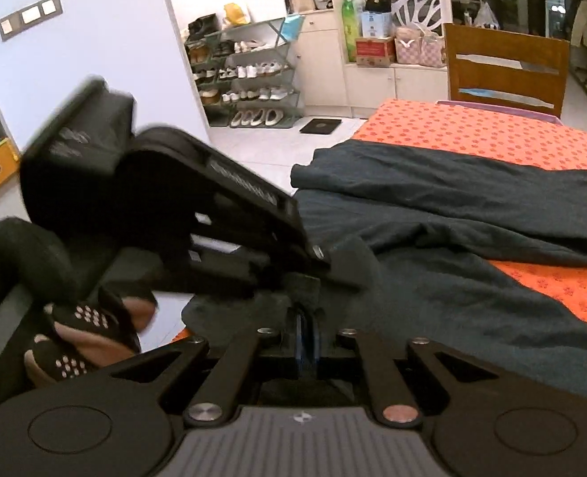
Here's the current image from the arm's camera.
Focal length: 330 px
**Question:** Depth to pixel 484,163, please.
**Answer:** Depth: 0.394 m.

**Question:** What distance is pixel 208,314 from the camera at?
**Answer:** 0.309 m.

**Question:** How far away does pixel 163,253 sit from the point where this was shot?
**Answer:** Maybe 0.169 m.

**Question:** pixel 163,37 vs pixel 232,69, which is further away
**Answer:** Pixel 232,69 is more distant.

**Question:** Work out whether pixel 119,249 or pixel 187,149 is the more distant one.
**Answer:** It's pixel 119,249.

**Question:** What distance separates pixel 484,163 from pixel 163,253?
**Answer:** Somewhere around 0.415 m.

